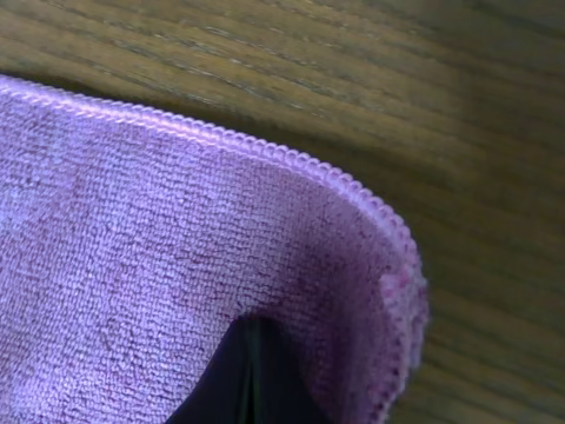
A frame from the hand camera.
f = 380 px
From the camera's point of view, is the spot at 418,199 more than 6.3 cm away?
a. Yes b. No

a

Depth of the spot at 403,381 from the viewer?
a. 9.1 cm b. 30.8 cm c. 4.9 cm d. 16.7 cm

a

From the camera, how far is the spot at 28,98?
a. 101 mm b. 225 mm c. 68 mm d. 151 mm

a

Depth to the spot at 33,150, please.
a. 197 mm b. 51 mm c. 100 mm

c

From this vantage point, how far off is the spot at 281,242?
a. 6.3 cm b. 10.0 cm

b

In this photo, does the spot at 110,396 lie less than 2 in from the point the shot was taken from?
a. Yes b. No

b

